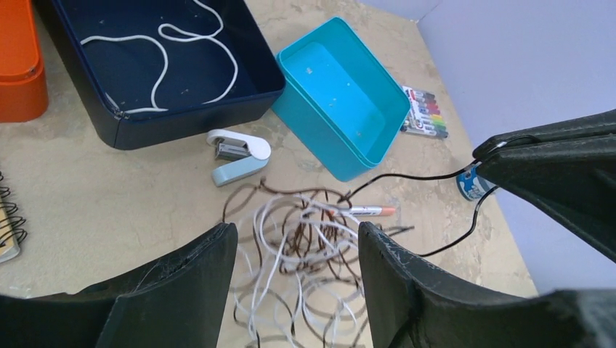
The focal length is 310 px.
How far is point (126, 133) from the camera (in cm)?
25.6
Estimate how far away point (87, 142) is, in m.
0.27
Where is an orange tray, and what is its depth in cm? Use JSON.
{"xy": [24, 101], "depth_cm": 22.6}
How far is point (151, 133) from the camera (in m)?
0.27
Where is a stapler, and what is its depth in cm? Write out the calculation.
Location: (245, 148)
Opposite edges: (216, 158), (271, 150)
Size in pixels = √((271 - 216)² + (158 - 150)²) = 56 px
Real size ≈ 5.8 cm
Distance from the camera = focal length · real size / size in pixels = 310 · 5.8 / 56 = 32.1 cm
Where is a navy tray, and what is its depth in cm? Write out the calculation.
Location: (114, 68)
Opposite edges: (70, 74), (282, 74)
Size in pixels = 282 - 70 = 212 px
Real size ≈ 19.7 cm
Distance from the camera = focal length · real size / size in pixels = 310 · 19.7 / 212 = 28.8 cm
